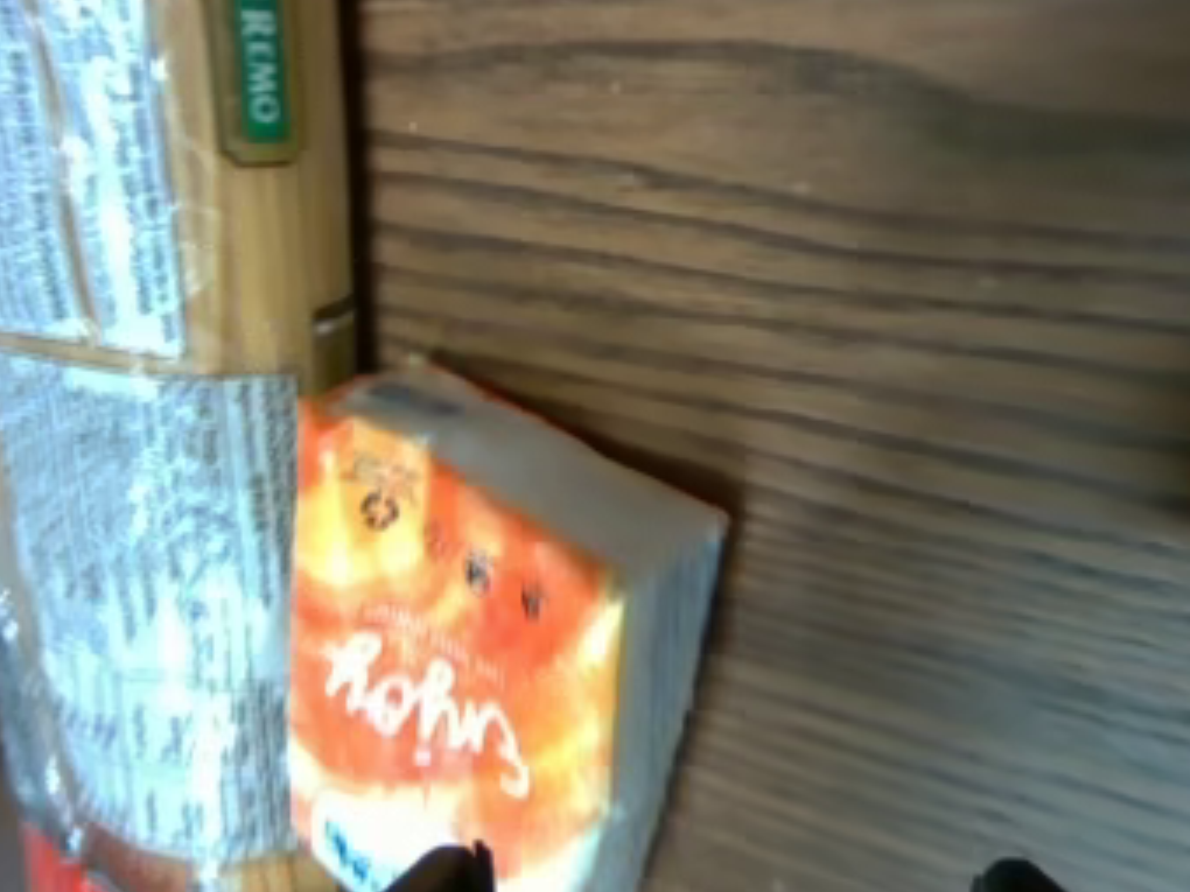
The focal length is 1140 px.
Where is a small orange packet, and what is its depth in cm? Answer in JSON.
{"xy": [502, 557], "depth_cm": 13.1}
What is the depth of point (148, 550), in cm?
16.0
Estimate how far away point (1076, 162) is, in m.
0.111
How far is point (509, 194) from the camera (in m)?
0.146
